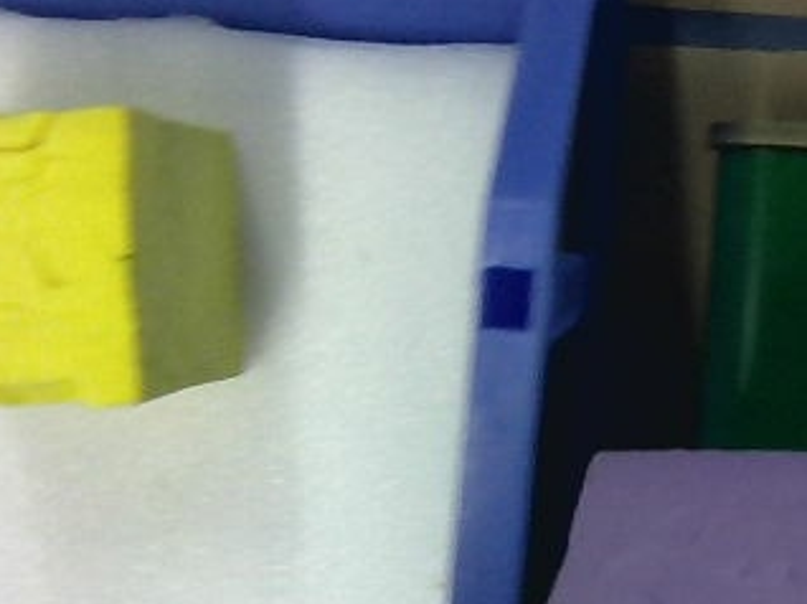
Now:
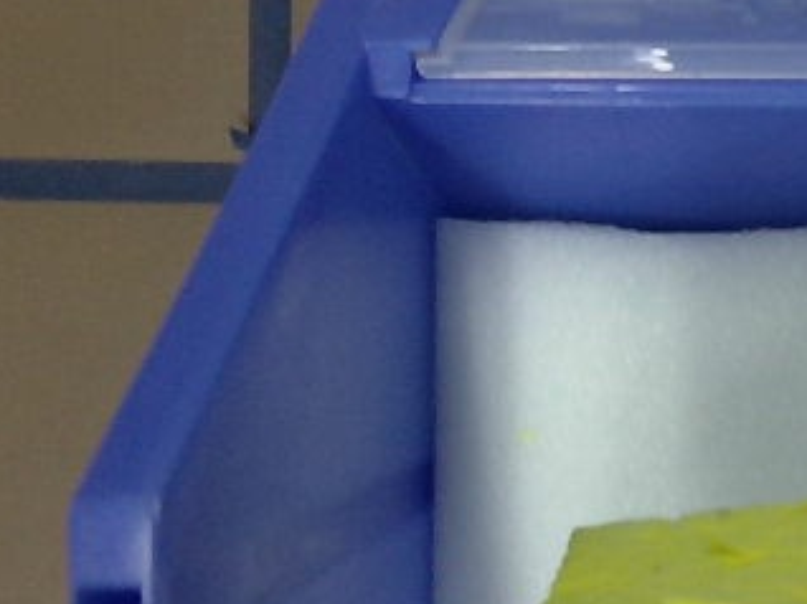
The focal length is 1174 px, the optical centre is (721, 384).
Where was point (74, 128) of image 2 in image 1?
out of view
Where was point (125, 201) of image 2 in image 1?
out of view
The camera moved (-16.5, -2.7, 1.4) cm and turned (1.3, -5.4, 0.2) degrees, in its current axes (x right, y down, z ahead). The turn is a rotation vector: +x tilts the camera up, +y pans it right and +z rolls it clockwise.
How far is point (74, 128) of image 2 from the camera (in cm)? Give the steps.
Match in image 1: out of view, so can't triangulate
Depth ≈ 30.3 cm
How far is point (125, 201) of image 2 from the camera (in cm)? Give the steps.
Match in image 1: out of view, so can't triangulate
Depth ≈ 30.2 cm
